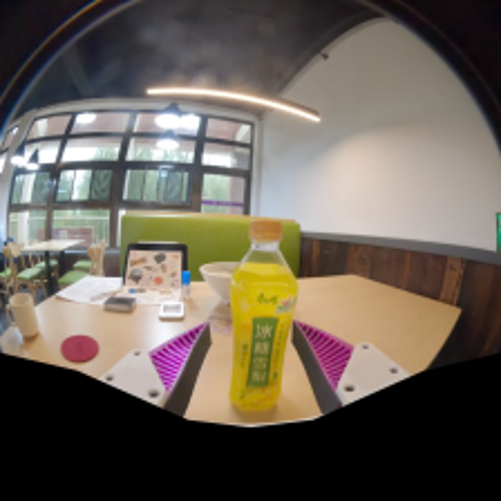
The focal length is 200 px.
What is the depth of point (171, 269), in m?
0.679
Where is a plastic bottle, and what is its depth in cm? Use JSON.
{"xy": [262, 285], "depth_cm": 15.7}
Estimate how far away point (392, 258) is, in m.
0.767
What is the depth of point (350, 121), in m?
1.216
